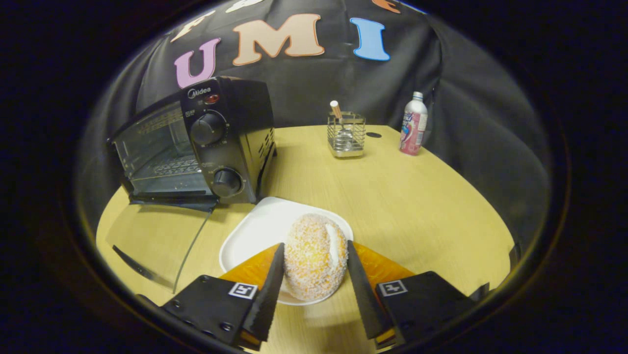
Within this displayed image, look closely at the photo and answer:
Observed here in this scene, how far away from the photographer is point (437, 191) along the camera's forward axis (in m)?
0.24

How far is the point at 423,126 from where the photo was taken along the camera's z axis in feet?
1.00

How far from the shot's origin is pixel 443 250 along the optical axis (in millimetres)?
143

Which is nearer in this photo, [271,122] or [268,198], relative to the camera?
[268,198]

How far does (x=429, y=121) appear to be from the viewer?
59.4 cm

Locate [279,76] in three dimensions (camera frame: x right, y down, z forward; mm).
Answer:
(-140, -451, 452)

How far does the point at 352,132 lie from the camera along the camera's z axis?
1.075ft

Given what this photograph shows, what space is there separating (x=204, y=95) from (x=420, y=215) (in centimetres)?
32.2

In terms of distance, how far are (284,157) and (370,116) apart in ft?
1.42

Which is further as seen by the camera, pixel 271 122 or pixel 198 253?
pixel 271 122

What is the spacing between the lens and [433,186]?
0.844 feet

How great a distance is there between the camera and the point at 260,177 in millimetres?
231

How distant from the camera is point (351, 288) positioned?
12.2 centimetres

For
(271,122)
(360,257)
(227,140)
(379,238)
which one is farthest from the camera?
(271,122)

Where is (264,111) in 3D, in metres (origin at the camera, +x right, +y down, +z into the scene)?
(-0.097, -0.150, 0.255)

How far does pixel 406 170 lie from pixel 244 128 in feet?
1.02

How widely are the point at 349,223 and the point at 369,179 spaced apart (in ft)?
0.40

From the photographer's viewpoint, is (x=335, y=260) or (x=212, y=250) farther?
(x=212, y=250)

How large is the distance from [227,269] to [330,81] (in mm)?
660

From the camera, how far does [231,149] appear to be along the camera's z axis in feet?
0.50

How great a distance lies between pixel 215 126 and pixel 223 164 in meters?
0.06

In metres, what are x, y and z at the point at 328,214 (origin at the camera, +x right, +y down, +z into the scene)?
(0.014, 0.044, 0.200)

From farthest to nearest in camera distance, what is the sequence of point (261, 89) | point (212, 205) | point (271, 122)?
point (271, 122), point (261, 89), point (212, 205)
